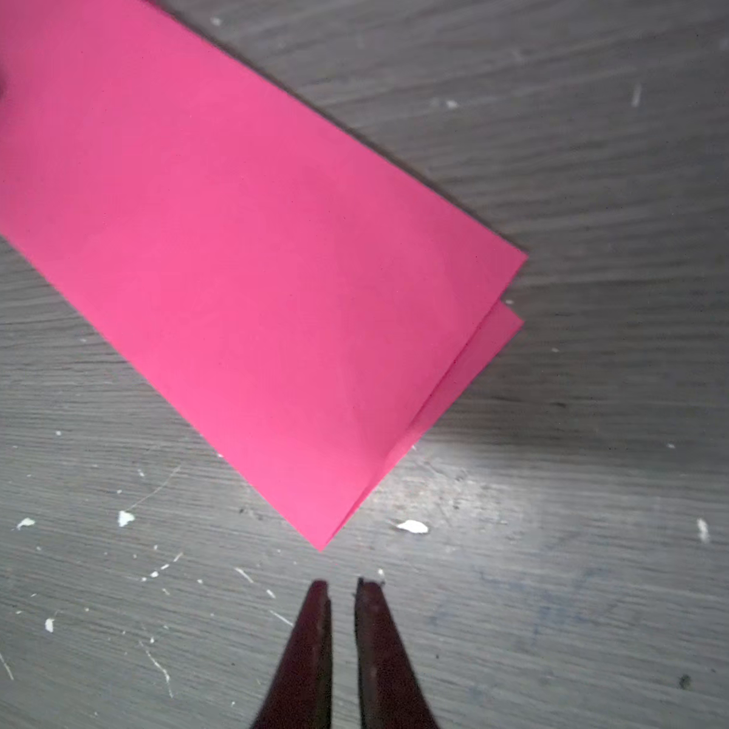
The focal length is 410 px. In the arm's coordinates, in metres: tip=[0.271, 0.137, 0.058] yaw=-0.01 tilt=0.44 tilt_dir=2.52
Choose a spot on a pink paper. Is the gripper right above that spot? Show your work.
Pink paper: pixel (232, 253)
Where the gripper would land: (409, 496)
Offset right in the picture ≈ -0.062 m
Offset up in the picture ≈ 0.075 m
Picture right, in the arm's axes = (cos(yaw), sin(yaw)) = (cos(-0.01), sin(-0.01)) = (1.000, -0.010)
Picture up, in the arm's axes = (-sin(yaw), cos(yaw)) = (0.010, 1.000)
Move = offset right * picture right + offset up * picture up = -0.062 * (1.000, -0.010) + 0.075 * (0.010, 1.000) = (-0.061, 0.076) m
New position = tip + move = (0.271, 0.137) + (-0.061, 0.076) = (0.210, 0.213) m
Length of the move = sqrt((-0.061)^2 + 0.076^2) = 0.097 m
Lined up (within 0.02 m)? 0.097 >= 0.02, so no
